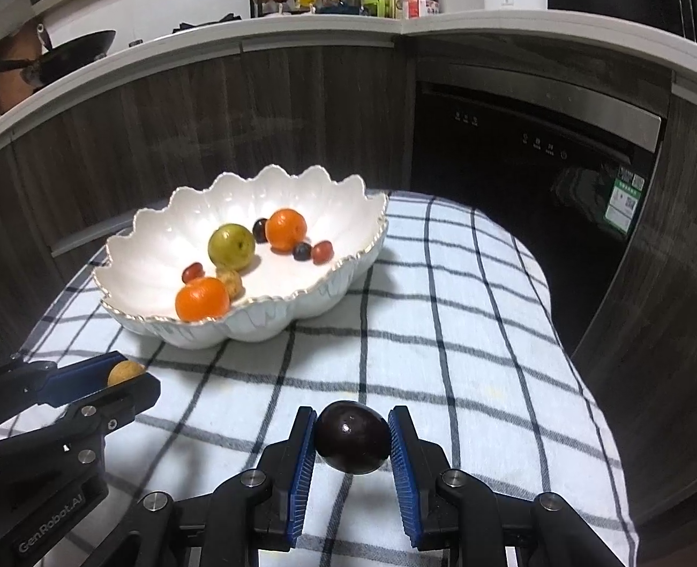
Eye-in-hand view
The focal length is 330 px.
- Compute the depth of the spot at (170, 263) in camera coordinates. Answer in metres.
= 0.339
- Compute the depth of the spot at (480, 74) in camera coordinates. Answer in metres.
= 0.504
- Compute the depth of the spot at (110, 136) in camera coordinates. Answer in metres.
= 0.547
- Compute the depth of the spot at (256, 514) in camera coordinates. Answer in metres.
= 0.060
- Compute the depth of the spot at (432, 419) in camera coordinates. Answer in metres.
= 0.193
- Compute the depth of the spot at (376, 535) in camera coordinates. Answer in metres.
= 0.135
